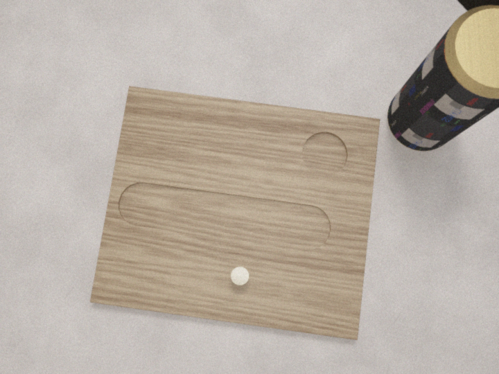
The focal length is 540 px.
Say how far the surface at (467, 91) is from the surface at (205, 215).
20.1 cm

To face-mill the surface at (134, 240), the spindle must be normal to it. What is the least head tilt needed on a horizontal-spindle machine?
90 deg

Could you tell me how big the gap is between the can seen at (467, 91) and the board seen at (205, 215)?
0.7 cm

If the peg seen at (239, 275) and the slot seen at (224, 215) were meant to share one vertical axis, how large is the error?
4.6 cm

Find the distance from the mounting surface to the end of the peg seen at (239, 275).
1.4 cm

